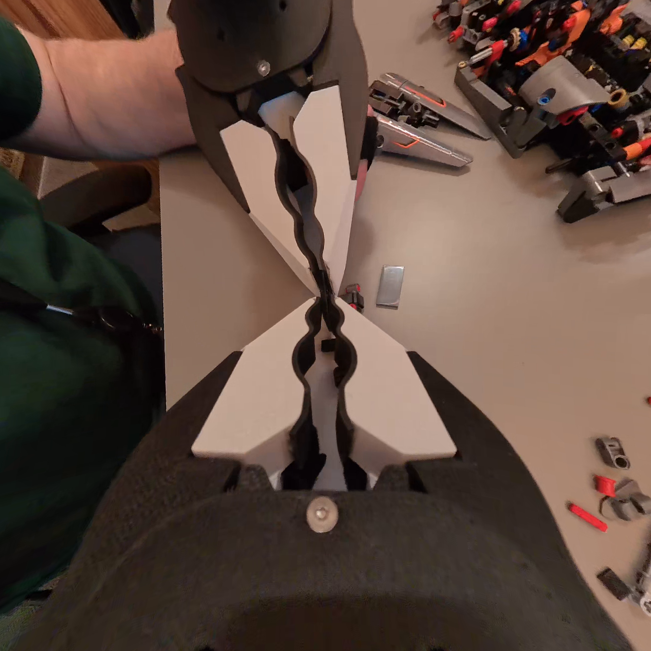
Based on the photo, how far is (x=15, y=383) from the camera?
0.570 ft

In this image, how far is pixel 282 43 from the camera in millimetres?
122

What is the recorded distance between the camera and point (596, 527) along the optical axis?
0.460 feet

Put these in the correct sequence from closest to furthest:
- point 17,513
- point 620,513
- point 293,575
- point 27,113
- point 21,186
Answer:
1. point 293,575
2. point 620,513
3. point 17,513
4. point 21,186
5. point 27,113

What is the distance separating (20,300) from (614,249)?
391 mm

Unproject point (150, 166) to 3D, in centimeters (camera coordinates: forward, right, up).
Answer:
(59.6, -38.2, 34.7)

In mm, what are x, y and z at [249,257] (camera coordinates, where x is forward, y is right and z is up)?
(244, -68, 61)

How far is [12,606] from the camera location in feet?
0.720

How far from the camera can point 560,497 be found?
0.490 feet

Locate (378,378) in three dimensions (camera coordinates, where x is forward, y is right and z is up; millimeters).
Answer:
(84, 16, -16)

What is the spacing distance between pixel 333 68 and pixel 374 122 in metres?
0.041

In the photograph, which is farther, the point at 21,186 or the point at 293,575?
the point at 21,186

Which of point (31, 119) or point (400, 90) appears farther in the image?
point (31, 119)

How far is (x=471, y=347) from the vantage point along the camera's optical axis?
0.181m

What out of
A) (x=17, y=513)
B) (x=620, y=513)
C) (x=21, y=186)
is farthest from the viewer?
(x=21, y=186)

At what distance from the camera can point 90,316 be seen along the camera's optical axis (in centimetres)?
21.9

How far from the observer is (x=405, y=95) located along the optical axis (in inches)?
9.04

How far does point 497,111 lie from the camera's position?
0.206 m

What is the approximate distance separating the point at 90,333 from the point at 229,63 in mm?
215

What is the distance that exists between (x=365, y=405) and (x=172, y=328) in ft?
0.733

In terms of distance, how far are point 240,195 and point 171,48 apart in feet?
0.603

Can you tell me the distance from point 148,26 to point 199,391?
39.81 inches

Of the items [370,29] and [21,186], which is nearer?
[21,186]
